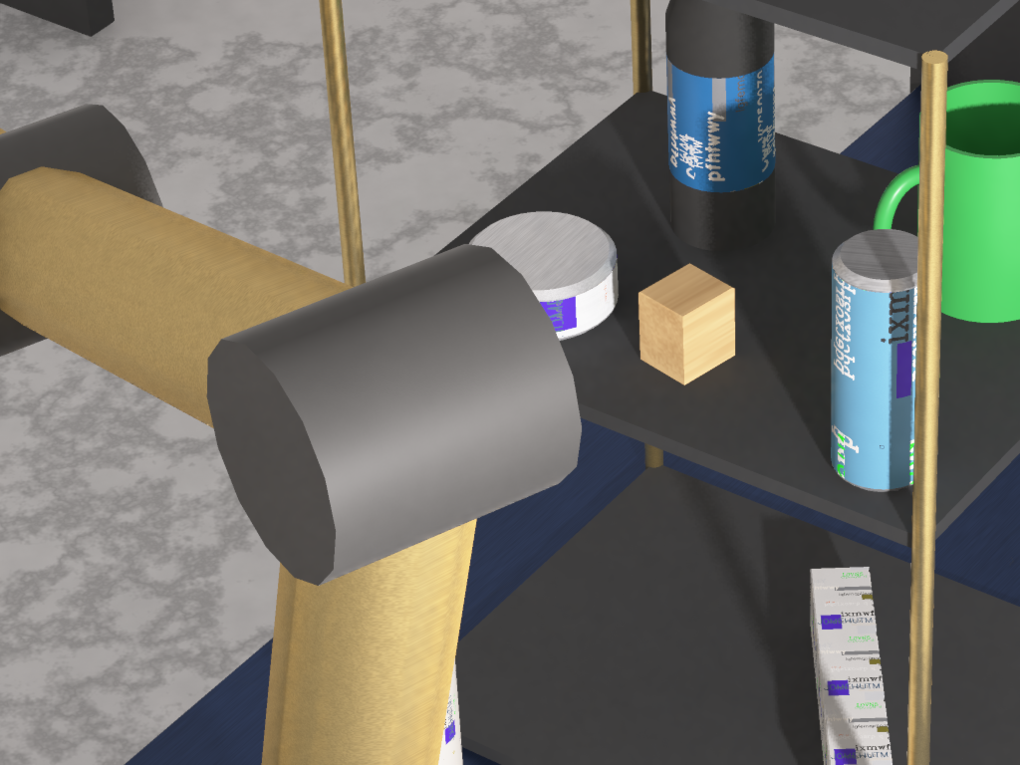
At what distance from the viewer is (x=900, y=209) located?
2146 millimetres

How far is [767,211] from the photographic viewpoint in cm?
212.0

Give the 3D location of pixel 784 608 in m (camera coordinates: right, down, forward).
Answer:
(0.169, 0.139, 2.311)

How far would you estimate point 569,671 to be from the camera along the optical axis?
227.2 centimetres

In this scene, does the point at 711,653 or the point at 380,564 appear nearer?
the point at 380,564

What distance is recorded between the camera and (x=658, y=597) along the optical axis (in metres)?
2.325

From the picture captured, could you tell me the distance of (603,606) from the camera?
2320 millimetres

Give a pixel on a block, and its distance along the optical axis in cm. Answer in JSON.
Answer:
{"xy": [686, 324], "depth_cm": 199.7}

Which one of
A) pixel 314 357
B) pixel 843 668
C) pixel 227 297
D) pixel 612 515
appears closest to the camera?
pixel 314 357

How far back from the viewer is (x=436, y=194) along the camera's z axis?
4107 millimetres

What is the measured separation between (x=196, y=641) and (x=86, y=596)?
0.133 m

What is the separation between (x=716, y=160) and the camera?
6.840 ft

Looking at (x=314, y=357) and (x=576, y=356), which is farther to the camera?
(x=576, y=356)

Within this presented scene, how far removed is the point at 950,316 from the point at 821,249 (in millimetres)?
96

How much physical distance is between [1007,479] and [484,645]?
0.372 m

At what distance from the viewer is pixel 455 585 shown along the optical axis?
163.0 cm

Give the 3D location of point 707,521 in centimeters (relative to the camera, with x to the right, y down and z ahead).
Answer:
(12.6, 8.8, 238.3)

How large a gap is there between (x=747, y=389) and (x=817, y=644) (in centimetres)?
26.1
